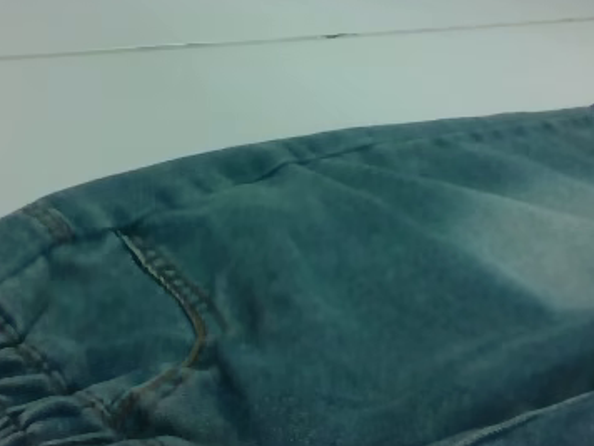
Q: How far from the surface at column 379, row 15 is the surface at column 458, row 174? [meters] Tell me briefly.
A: It comes to 0.233m.
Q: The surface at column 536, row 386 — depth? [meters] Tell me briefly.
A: It's about 0.352m away.
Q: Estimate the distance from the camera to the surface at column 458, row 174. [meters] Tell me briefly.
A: Depth: 0.505m.
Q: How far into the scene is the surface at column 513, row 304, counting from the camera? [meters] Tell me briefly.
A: I'd estimate 0.412m.
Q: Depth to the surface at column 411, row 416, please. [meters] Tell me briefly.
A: Estimated at 0.324m.
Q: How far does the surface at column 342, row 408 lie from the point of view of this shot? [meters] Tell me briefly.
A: 0.320m from the camera.
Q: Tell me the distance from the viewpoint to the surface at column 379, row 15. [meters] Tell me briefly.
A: About 0.704m.
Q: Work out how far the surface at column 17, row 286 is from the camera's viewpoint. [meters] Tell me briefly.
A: Maybe 0.324m.
